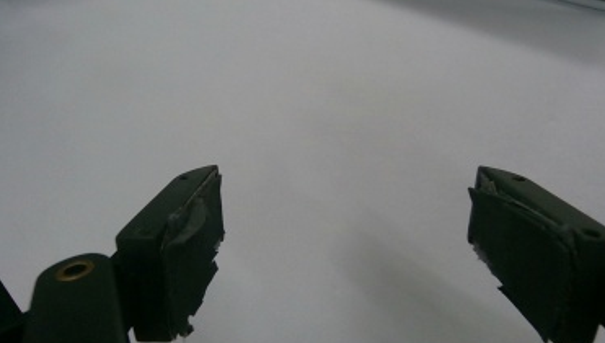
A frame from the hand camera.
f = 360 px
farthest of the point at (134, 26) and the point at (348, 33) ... point at (134, 26)
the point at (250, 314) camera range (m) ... 0.144
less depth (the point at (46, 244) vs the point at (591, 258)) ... point at (591, 258)
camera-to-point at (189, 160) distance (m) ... 0.187
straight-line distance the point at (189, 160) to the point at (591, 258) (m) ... 0.169
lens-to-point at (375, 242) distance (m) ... 0.149
